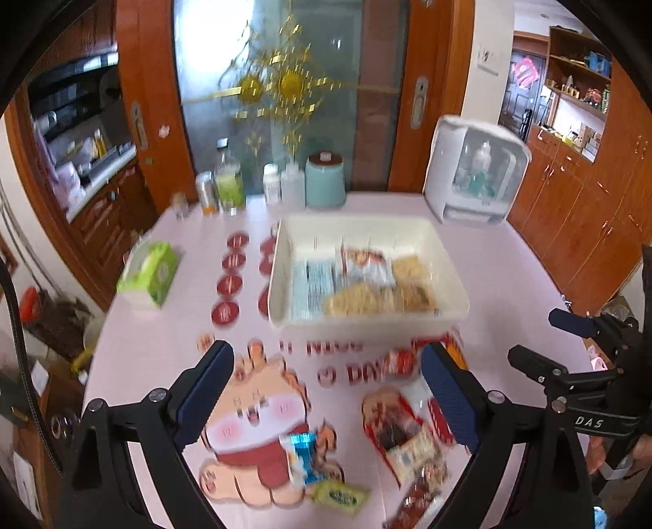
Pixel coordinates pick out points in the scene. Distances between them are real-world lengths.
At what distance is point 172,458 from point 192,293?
0.475m

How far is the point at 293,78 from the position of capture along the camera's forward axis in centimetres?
47.9

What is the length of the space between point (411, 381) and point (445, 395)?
0.313 metres

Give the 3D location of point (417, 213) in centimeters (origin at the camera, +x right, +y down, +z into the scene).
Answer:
(26.4, -17.7, 66.5)

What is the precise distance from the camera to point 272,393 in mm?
341

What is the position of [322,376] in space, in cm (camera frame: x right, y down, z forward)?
(-0.3, 15.4, 36.3)

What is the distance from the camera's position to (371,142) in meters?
0.649

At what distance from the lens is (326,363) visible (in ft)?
1.240

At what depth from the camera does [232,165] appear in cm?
57.0

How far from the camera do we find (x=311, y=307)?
414mm

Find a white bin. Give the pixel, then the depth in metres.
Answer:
(367, 326), 0.353 metres

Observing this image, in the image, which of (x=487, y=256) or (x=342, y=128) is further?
(x=342, y=128)

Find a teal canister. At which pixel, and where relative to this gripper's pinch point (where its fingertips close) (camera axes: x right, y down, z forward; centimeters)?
(326,183), offset (0.6, -26.4, 46.5)

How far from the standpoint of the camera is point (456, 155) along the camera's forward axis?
1.591 ft

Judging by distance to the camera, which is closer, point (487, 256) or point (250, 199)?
point (487, 256)

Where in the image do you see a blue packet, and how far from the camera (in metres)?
(304, 456), 0.261 metres

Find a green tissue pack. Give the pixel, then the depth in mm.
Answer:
[151,273], 405 mm

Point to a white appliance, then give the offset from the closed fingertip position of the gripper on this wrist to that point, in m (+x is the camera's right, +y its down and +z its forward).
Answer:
[477, 175], offset (0.403, -0.299, 0.402)

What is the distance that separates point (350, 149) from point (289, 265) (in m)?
0.415

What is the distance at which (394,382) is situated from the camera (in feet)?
1.168

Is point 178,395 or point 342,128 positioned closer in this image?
point 178,395

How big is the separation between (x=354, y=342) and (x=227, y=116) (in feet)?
2.093
